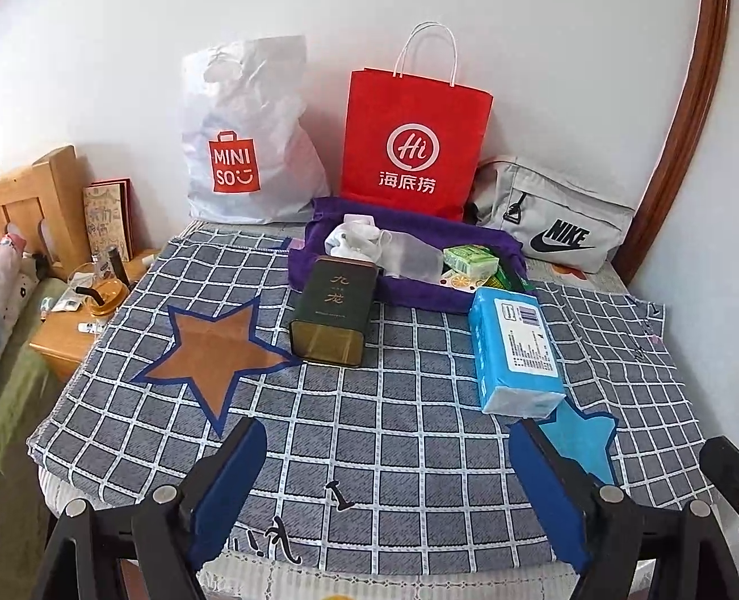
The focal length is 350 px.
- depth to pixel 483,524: 260 millimetres
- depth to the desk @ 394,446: 318 millimetres
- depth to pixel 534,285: 552 millimetres
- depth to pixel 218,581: 199 millimetres
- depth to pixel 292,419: 325 millimetres
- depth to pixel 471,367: 405 millimetres
